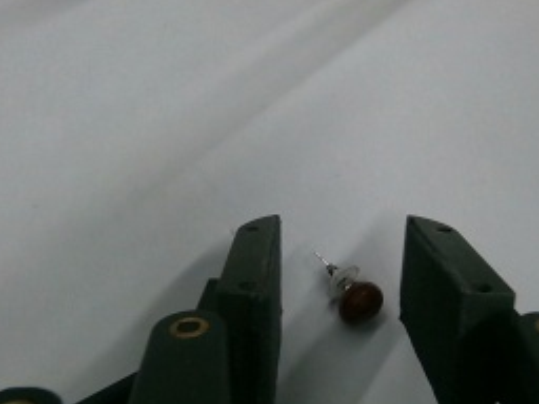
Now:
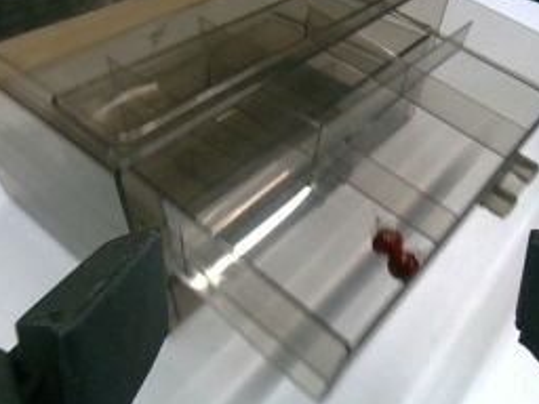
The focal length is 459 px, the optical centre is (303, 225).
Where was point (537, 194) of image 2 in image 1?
out of view
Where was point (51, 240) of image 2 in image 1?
out of view
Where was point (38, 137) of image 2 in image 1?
out of view
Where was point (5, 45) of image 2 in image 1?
out of view
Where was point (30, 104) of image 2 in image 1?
out of view
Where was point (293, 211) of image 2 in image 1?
out of view
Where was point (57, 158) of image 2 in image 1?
out of view
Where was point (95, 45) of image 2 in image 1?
out of view
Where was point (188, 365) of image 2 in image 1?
out of view
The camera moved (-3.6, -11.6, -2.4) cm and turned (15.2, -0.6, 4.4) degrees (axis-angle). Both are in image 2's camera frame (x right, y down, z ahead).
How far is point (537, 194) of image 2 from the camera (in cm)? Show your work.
Same point in image 1: out of view, so can't triangulate
Depth by eye ≈ 30.3 cm
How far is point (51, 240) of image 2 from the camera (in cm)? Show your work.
Same point in image 1: out of view, so can't triangulate
Depth by eye ≈ 24.0 cm
